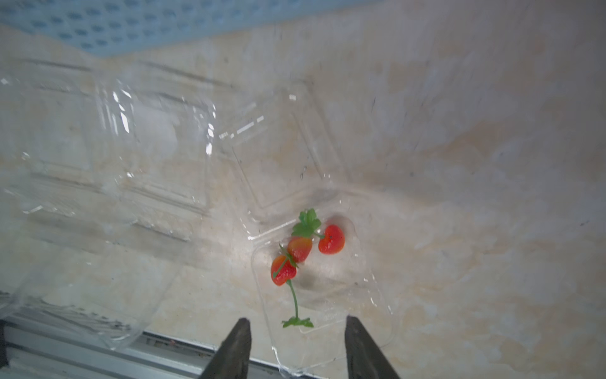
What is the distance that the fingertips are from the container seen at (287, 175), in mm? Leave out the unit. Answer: 122
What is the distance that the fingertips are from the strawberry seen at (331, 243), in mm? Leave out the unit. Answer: 98
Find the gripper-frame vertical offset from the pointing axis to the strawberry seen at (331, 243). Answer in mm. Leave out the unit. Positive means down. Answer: 32
